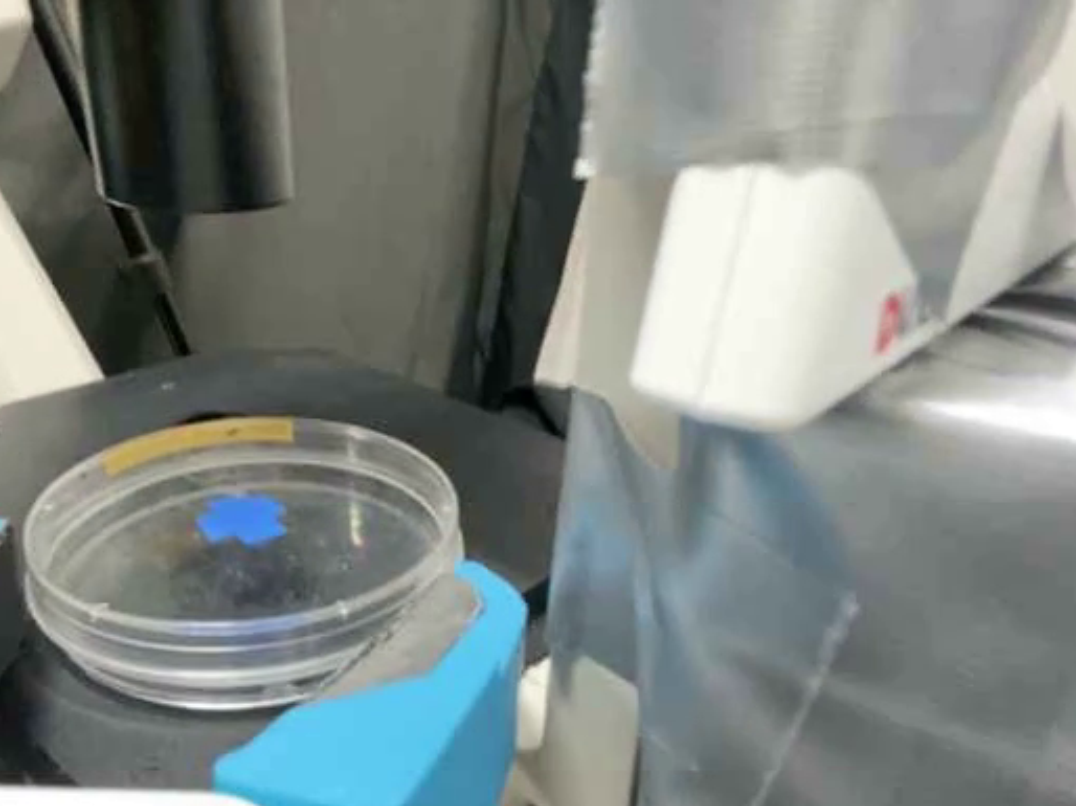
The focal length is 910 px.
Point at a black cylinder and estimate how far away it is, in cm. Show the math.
Pixel: (187, 74)
Edges: (88, 109), (285, 100)
Apparent size = √((285 - 88)² + (109 - 100)²) = 197 px
Real size ≈ 4.2 cm
Distance = focal length · real size / apparent size = 910 · 4.2 / 197 = 19.4 cm
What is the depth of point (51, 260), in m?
0.795
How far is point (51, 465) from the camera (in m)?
0.258
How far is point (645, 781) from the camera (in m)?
0.142
